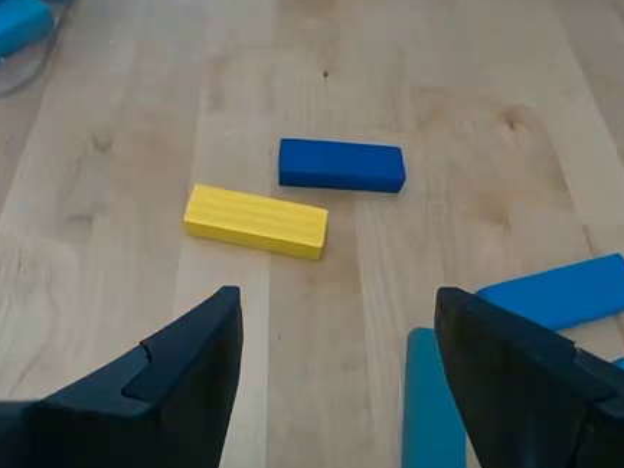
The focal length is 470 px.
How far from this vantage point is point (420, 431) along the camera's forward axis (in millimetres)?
199

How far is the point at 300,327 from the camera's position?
228 mm

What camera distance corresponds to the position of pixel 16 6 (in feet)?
0.943

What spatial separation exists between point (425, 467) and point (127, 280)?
16.0cm

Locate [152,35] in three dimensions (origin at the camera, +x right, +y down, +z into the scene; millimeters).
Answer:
(-110, -137, 316)

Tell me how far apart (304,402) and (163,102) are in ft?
0.645

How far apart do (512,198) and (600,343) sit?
0.094 m

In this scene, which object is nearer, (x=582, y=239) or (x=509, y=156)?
(x=582, y=239)

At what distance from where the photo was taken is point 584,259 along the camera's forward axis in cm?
27.1

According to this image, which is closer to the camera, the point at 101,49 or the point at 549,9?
the point at 101,49

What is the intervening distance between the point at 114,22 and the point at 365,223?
0.739ft

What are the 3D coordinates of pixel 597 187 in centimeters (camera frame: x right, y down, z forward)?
(18.2, -2.9, 30.2)

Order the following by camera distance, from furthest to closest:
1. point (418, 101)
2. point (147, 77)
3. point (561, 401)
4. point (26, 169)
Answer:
point (418, 101)
point (147, 77)
point (26, 169)
point (561, 401)

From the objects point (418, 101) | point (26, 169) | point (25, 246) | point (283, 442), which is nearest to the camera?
point (283, 442)

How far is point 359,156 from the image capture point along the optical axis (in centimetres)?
26.9

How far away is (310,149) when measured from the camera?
0.874 ft

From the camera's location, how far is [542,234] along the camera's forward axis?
0.277 m

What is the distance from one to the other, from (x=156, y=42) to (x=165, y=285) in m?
0.181

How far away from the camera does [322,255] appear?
0.249m

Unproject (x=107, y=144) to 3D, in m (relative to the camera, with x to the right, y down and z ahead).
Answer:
(-0.118, -0.052, 0.266)

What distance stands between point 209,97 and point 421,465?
237 millimetres

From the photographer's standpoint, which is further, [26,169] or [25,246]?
[26,169]

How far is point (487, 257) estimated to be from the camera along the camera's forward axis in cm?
26.3
